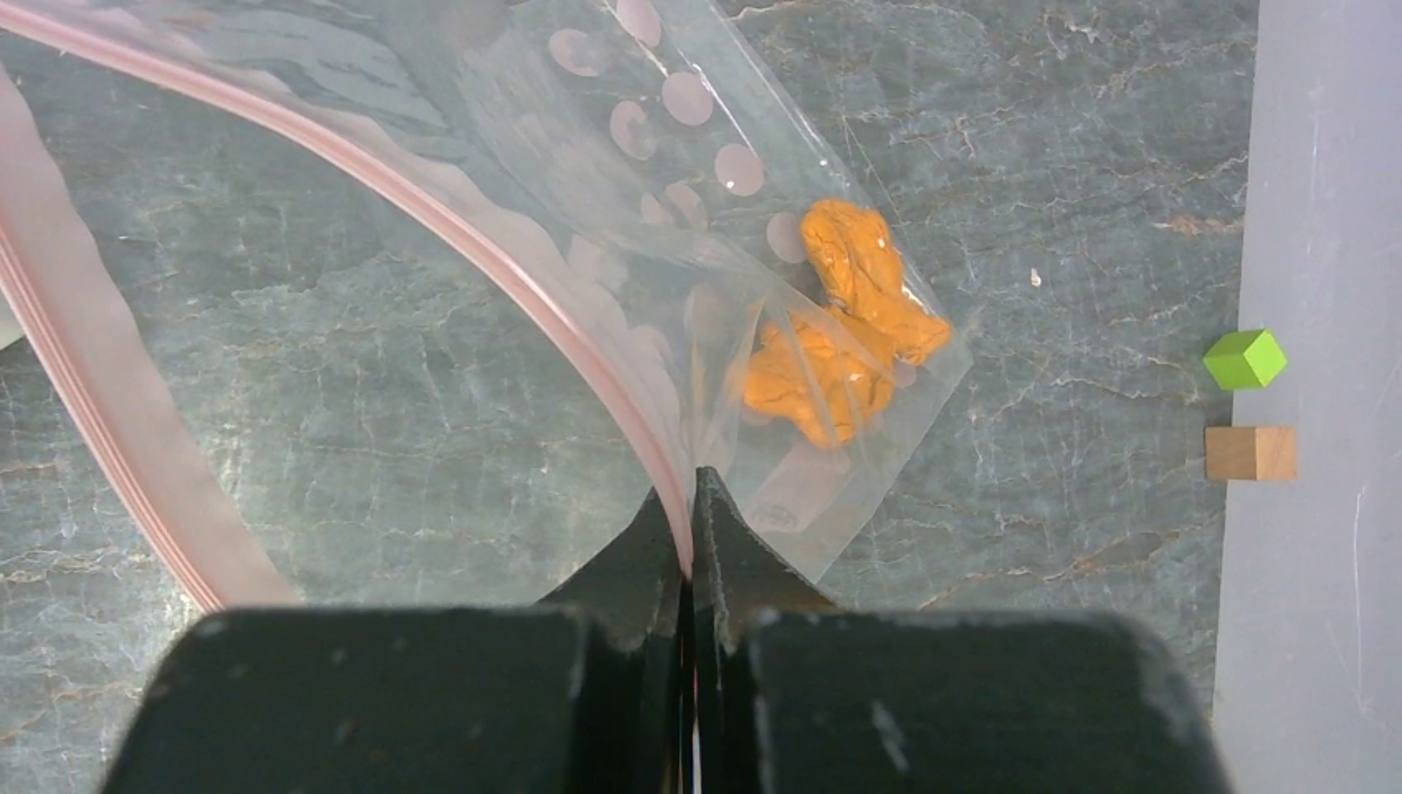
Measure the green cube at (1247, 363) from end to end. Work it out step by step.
Actual size ≈ 3.3 cm
Edges: (1228, 335), (1262, 385)
Apparent size = √((1262 - 1228)² + (385 - 335)²) = 60 px
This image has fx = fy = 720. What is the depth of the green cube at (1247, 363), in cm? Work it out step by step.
Depth = focal length · actual size / apparent size = 720 · 3.3 / 60 = 39.6 cm
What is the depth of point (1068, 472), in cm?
38.5
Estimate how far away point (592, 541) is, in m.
0.31
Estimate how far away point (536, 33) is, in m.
0.31
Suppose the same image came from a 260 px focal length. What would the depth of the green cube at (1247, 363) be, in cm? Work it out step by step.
Depth = focal length · actual size / apparent size = 260 · 3.3 / 60 = 14.3 cm
